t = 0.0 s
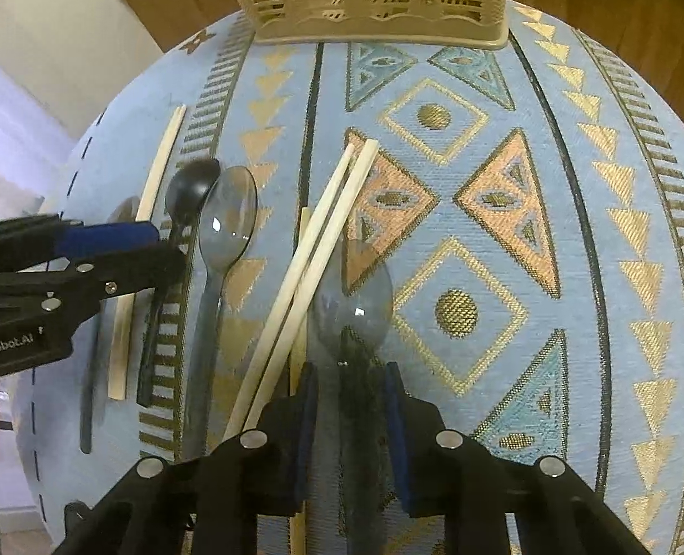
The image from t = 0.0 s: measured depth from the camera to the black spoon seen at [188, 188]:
18 centimetres.
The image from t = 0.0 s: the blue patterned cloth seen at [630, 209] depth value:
12 centimetres.
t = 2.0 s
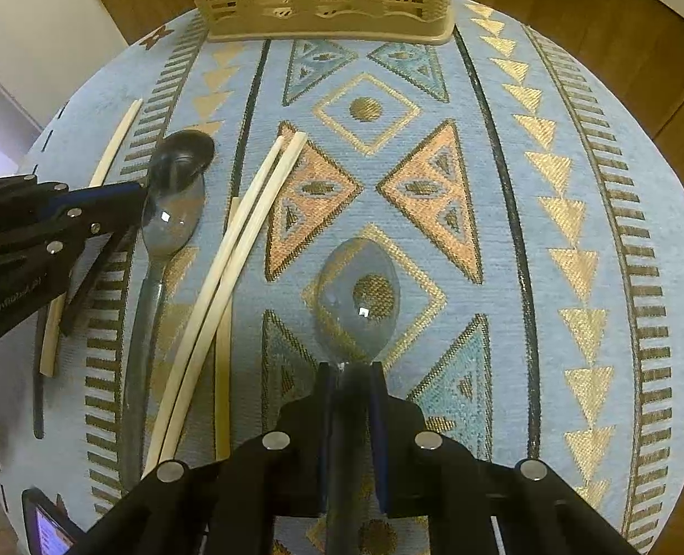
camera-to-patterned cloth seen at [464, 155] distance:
15 centimetres.
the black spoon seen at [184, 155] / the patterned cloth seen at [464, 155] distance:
14 centimetres.
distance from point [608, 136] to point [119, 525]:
27 centimetres.
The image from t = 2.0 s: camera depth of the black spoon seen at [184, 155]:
15 centimetres.
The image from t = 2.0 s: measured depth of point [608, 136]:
15 centimetres.
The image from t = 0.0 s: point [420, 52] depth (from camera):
18 centimetres.
